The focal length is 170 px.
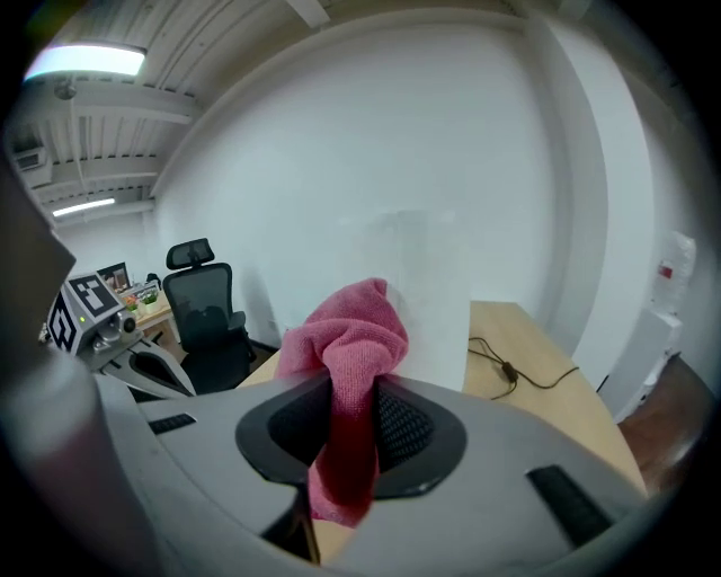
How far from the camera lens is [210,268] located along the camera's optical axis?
0.96 metres

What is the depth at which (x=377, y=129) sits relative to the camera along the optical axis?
0.71 meters

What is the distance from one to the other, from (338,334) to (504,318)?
0.86 meters

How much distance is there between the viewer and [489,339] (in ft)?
1.65

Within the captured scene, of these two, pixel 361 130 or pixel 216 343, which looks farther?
pixel 216 343

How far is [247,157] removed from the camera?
1.03 metres

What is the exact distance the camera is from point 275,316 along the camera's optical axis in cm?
137.4

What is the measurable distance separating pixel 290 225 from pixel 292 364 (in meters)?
1.14

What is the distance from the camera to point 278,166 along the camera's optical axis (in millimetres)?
964

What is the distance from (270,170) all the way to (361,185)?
706 mm

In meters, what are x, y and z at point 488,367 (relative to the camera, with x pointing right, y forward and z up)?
(0.380, 0.386, -0.236)

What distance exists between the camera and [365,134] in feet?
2.43

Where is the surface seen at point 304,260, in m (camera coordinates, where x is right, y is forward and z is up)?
(-0.347, 1.107, 0.170)

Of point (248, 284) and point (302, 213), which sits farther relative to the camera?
point (248, 284)

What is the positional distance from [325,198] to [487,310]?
1.07m

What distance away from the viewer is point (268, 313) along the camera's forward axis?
55.04 inches

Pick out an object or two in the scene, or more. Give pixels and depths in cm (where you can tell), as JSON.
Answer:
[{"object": "shade", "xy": [417, 294]}, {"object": "cloth", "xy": [349, 371], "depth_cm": 8.9}]
